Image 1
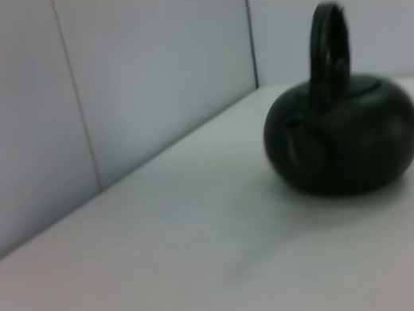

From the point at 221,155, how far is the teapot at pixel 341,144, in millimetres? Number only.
208

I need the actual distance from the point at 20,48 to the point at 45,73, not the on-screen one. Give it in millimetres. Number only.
35

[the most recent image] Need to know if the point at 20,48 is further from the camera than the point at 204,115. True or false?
False

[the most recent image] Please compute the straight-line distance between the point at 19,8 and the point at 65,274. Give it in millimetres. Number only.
242

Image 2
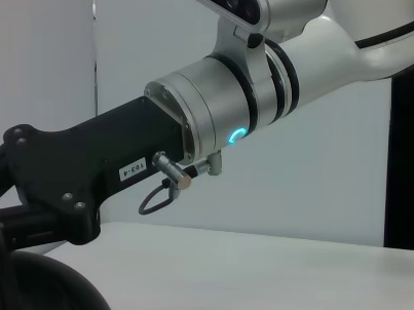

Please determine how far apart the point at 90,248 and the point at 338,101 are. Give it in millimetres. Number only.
371

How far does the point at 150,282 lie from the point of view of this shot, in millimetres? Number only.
676

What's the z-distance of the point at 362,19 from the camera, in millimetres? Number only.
462

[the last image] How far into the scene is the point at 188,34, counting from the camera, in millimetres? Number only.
856

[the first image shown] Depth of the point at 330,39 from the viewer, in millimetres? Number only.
397

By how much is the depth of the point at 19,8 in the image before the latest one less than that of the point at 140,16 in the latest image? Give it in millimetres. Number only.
430

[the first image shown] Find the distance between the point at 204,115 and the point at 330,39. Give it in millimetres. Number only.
340

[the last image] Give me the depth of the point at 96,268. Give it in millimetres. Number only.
722

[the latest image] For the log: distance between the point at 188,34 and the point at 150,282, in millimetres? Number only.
355

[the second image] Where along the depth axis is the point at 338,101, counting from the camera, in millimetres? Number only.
817

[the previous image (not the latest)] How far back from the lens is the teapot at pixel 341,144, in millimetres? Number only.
381

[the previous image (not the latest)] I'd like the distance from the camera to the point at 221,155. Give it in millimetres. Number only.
569

